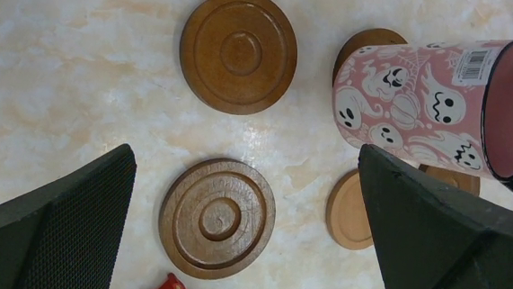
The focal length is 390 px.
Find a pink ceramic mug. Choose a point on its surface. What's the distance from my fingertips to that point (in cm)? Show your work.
Where the fingertips would meet: pixel (246, 155), depth ~ 14.9 cm
Pink ceramic mug: pixel (439, 100), depth ~ 22.8 cm
Forward = object depth - fingertip depth = 22.8 - 14.9 = 7.9 cm
Right of the fingertips ~ 11.4 cm
Down from the fingertips ~ -2.2 cm
Straight-line distance = sqrt(forward**2 + right**2 + down**2) = sqrt(7.9**2 + 11.4**2 + (-2.2)**2) = 14.0 cm
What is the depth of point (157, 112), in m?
0.33
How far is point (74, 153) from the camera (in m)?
0.30
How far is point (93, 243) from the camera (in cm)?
10.8
